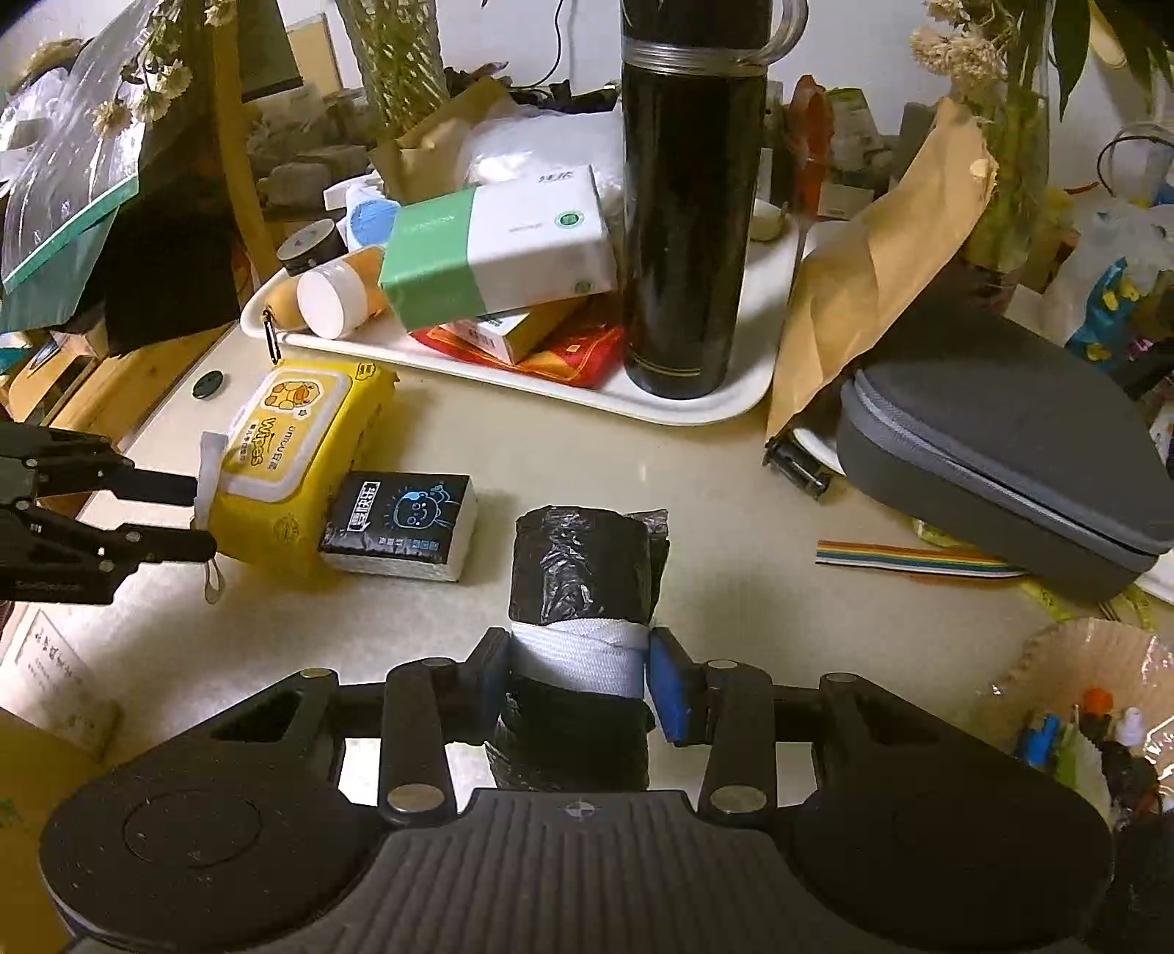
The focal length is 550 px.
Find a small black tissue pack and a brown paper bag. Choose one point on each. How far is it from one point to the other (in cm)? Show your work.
Small black tissue pack: at (400, 525), depth ≈ 24.9 cm
Brown paper bag: at (872, 257), depth ≈ 23.1 cm
Difference across the image ≈ 27.0 cm
Depth difference = 24.9 − 23.1 = 1.8 cm
Total distance = √(difference across the image² + depth difference²) = √(27.0² + 1.8²) = 27.1 cm
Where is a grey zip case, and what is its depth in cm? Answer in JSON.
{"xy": [1012, 456], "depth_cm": 18.5}
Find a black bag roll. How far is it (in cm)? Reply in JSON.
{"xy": [587, 573], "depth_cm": 14.0}
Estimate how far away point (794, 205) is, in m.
0.553
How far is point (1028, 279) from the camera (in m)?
0.366
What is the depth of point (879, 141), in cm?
48.3
